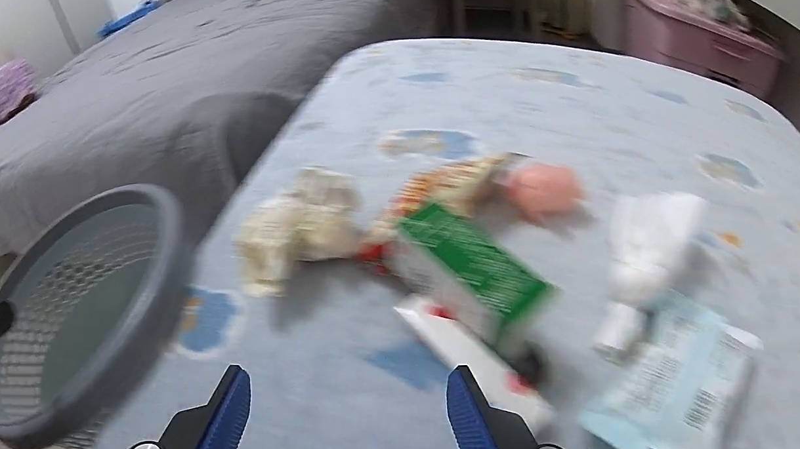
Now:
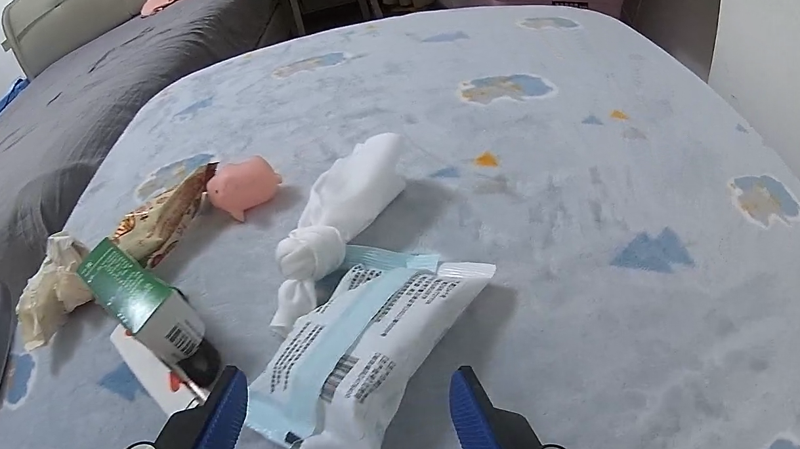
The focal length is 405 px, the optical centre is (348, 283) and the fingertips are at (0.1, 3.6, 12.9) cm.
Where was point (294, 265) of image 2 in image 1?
[638, 294]
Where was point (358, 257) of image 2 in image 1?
[666, 299]
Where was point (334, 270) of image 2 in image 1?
[652, 306]
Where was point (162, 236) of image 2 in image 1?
[470, 213]
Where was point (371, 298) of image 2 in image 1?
[705, 344]
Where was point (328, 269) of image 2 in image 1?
[652, 304]
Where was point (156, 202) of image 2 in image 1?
[457, 173]
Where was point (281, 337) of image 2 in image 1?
[611, 358]
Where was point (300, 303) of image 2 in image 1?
[635, 330]
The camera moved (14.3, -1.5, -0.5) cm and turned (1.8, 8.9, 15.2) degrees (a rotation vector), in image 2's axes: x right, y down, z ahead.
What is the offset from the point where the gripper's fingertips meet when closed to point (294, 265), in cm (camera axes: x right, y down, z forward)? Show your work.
Same point in image 1: (638, 294)
Lens distortion: too large to triangulate
Estimated depth ≈ 19.6 cm
Right of the camera = (x - centre x) * depth / focal length = (294 - 348) * 19.6 / 405 = -2.6 cm
Down from the camera = (y - centre y) * depth / focal length = (265 - 283) * 19.6 / 405 = -0.9 cm
Offset = (right, down, depth) - fingertips = (-2.6, -0.9, 19.6) - (0.1, 3.6, 12.9) = (-2.7, -4.5, 6.7) cm
Between the fingers? no
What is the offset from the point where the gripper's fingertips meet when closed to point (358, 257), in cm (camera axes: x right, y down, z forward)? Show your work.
Same point in image 1: (666, 299)
Lens distortion: too large to triangulate
Estimated depth ≈ 21.0 cm
Right of the camera = (x - centre x) * depth / focal length = (358 - 348) * 21.0 / 405 = 0.5 cm
Down from the camera = (y - centre y) * depth / focal length = (257 - 283) * 21.0 / 405 = -1.3 cm
Offset = (right, down, depth) - fingertips = (0.5, -1.3, 21.0) - (0.1, 3.6, 12.9) = (0.4, -4.9, 8.1) cm
Between the fingers? no
